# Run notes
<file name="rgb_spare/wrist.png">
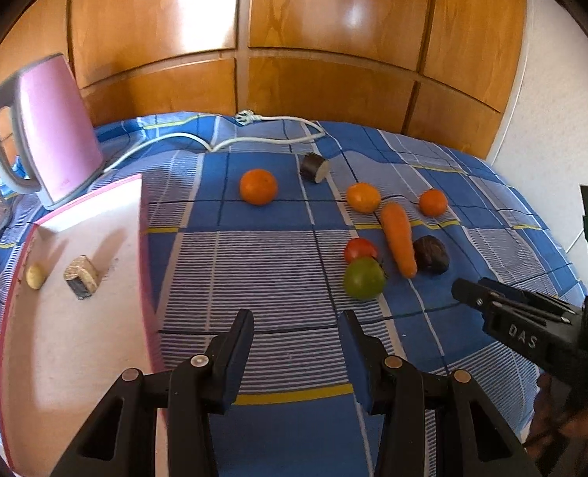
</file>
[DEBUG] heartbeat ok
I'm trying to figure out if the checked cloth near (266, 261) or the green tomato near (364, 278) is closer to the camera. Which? the green tomato
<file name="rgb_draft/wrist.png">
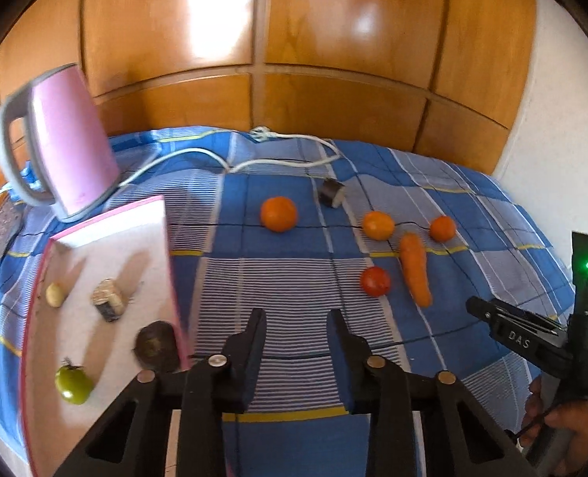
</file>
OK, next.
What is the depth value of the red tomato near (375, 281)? 0.209 metres
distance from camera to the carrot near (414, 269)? 0.224 metres
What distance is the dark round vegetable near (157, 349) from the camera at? 0.134 metres
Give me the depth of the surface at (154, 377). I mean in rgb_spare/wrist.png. 0.066 metres
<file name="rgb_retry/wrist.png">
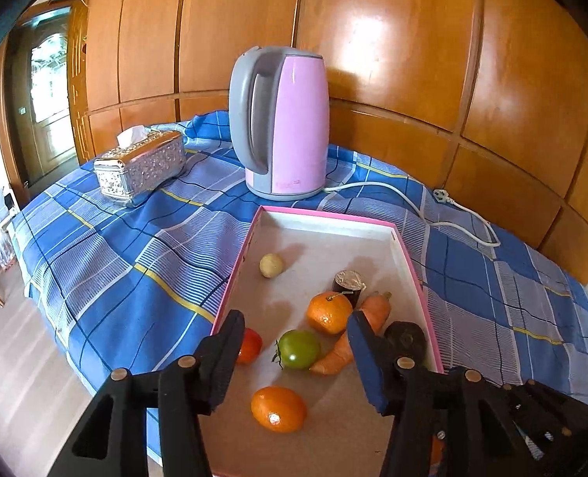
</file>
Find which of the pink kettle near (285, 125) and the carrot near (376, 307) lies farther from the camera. the pink kettle
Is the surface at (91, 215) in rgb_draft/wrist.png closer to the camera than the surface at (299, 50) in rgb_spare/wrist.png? yes
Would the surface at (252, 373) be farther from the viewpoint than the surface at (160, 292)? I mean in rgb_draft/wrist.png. no
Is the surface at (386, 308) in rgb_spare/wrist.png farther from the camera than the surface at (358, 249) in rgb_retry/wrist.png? no
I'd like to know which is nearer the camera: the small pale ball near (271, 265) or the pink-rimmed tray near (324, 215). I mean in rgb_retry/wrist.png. the small pale ball
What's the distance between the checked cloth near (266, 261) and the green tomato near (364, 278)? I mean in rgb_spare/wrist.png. 0.083 metres
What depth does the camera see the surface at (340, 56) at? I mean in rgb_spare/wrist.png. 0.374 metres
